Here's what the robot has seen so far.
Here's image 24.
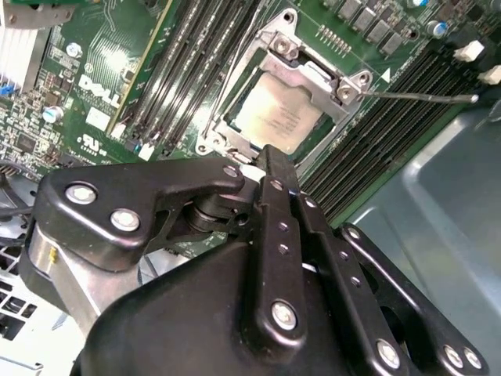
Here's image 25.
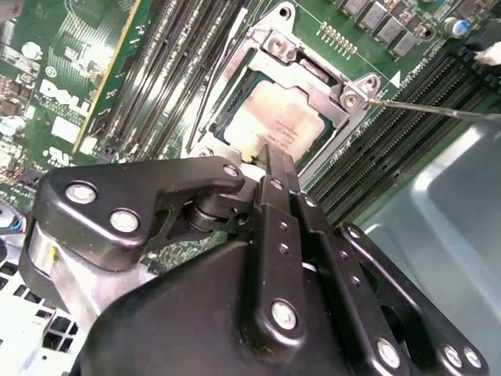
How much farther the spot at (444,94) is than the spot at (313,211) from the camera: 39 millimeters.
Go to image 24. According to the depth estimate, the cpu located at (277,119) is 188 millimeters from the camera.
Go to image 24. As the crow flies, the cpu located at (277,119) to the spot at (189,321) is 148 millimeters.
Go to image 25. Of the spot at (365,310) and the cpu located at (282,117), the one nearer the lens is the spot at (365,310).
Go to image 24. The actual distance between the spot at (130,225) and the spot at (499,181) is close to 171 millimeters.
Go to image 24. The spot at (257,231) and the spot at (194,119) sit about 127 millimeters from each other.
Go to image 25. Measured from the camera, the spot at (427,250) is 159 millimeters away.
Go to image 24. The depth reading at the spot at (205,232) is 111 millimeters.
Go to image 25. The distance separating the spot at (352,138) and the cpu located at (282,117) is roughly 43 millimeters.
